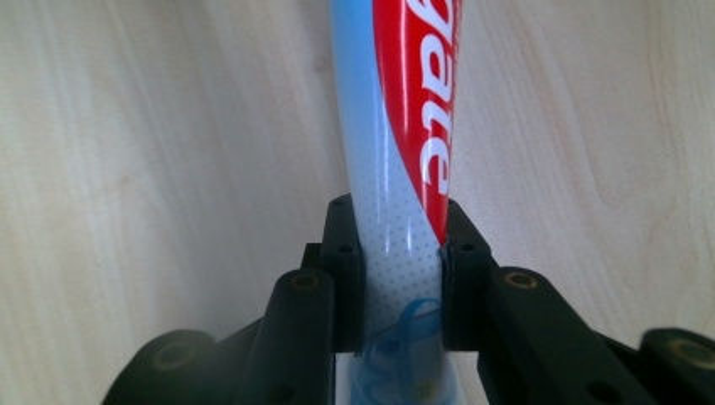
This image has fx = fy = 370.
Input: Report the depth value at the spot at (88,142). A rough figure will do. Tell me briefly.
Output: 5 inches.
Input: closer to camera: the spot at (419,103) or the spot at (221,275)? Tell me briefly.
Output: The spot at (419,103) is in front.
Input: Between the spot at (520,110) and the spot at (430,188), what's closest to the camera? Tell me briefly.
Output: It's the spot at (430,188).
